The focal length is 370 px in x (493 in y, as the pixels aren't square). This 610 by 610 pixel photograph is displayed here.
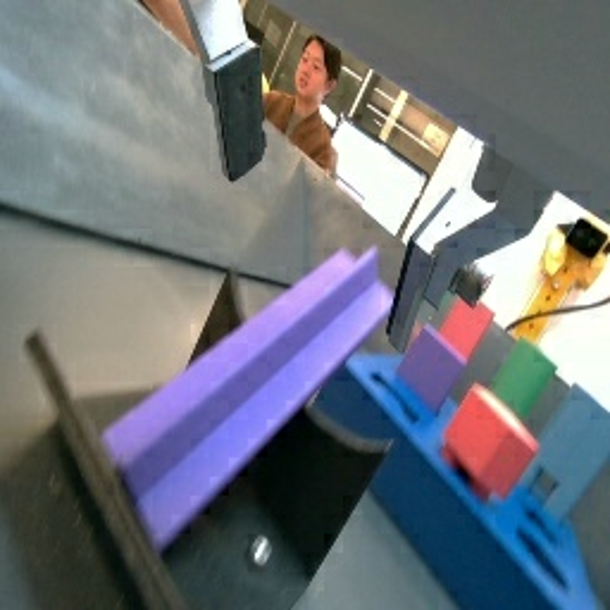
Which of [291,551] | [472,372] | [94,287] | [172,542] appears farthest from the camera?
[472,372]

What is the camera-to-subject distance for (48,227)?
28.9cm

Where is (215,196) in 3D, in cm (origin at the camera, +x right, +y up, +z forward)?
(-10.4, 10.2, 46.6)

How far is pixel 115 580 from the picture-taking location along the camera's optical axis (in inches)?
5.57

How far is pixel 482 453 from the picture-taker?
0.283 metres

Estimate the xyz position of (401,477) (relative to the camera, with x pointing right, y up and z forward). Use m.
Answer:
(0.082, -0.103, 0.293)

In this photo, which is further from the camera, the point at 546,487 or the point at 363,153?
the point at 363,153

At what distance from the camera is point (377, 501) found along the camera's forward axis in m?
0.302

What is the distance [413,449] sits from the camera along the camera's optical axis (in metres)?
0.291

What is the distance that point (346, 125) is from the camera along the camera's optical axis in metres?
2.669

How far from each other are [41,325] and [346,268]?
0.178 meters

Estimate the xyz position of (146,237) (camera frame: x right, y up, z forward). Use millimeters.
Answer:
(-149, 50, 364)

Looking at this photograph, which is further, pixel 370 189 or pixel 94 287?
pixel 370 189

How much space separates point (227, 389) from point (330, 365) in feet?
0.170

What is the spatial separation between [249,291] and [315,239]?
0.244 metres

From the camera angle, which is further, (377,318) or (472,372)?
(472,372)

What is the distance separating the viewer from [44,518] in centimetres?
14.2

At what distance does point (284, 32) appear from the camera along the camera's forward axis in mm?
4659

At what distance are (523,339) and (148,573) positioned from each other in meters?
0.416

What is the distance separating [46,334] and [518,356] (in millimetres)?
431

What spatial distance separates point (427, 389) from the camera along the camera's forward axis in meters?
0.390

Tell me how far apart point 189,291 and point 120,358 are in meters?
0.136

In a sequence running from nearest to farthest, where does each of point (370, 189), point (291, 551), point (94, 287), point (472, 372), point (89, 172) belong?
point (291, 551) → point (94, 287) → point (89, 172) → point (472, 372) → point (370, 189)
